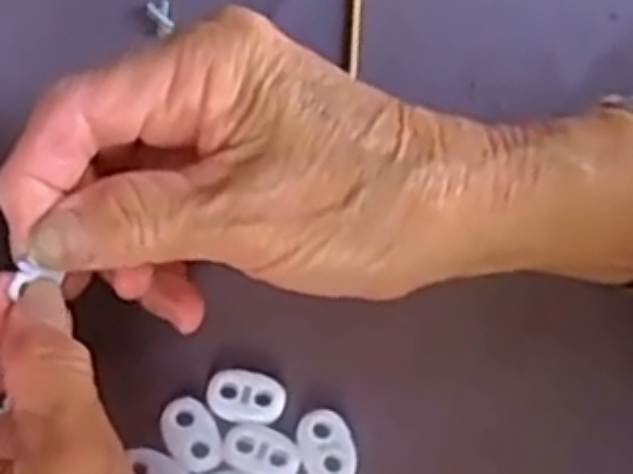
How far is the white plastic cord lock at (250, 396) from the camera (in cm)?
33.1
